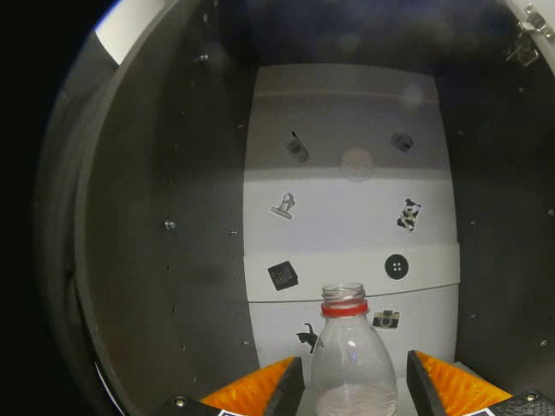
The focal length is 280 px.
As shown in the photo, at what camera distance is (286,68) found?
421mm

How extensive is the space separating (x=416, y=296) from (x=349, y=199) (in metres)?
0.201

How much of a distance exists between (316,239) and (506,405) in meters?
0.347

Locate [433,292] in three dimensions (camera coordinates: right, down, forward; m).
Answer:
(0.232, 0.147, 0.346)

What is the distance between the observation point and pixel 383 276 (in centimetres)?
37.0

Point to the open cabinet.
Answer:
(185, 195)

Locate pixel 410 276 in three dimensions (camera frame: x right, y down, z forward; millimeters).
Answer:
(196, 118, 360)

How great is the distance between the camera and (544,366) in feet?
0.389

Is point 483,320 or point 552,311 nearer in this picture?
point 552,311

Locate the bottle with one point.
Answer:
(354, 392)

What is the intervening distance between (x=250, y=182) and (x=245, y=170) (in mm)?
23

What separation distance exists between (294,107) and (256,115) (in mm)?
63

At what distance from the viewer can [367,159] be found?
15.69 inches

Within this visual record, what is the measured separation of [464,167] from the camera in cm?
31.2

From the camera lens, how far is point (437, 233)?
0.355 metres

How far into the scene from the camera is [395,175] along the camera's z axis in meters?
0.386

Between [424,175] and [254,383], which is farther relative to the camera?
[424,175]

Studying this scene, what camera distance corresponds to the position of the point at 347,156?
1.323 feet
